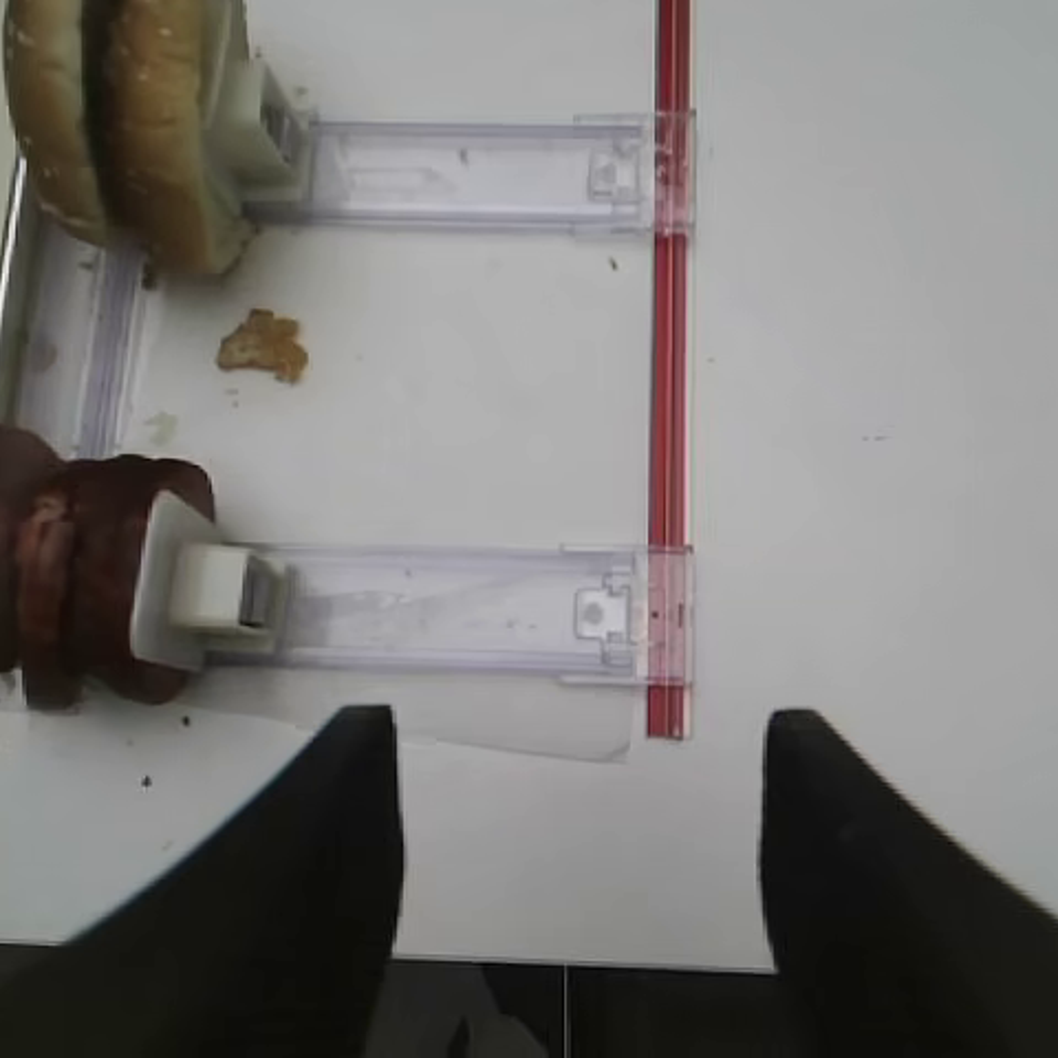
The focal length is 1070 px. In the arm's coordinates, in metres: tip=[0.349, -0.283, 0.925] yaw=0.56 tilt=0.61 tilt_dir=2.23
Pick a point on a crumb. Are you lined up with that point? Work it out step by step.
Crumb: at (261, 342)
Spot straight below the gripper: (622, 764)
Error right in the picture ≈ -0.105 m
Error up in the picture ≈ 0.120 m
Picture right, in the arm's axes = (cos(yaw), sin(yaw)) = (cos(0.56), sin(0.56)) = (0.847, 0.531)
Picture up, in the arm's axes = (-sin(yaw), cos(yaw)) = (-0.531, 0.847)
Move = error right * picture right + error up * picture up = -0.105 * (0.847, 0.531) + 0.120 * (-0.531, 0.847) = (-0.153, 0.046) m
Goal = tip + move = (0.349, -0.283) + (-0.153, 0.046) = (0.196, -0.237) m
Length of the move = sqrt((-0.153)^2 + 0.046^2) = 0.160 m
Lined up (within 0.02 m)? 0.160 >= 0.02, so no
